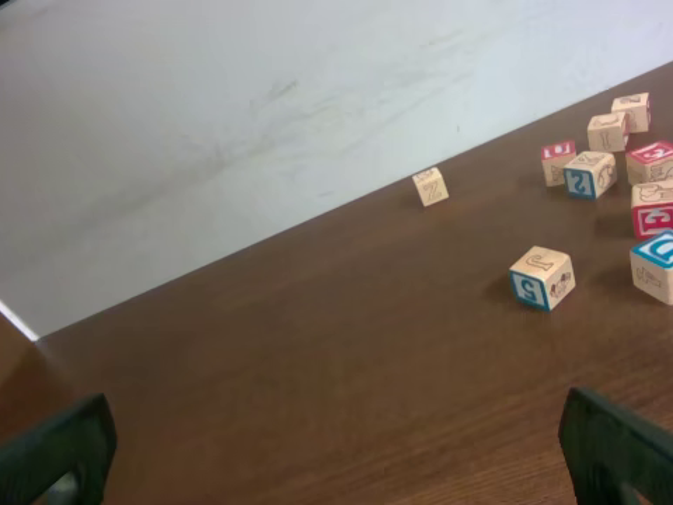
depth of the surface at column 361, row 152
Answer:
around 60.0 cm
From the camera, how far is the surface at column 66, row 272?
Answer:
around 66.0 cm
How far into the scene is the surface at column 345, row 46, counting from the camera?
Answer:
around 54.0 cm
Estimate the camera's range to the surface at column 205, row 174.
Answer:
around 60.3 cm
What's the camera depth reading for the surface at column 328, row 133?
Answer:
around 58.7 cm
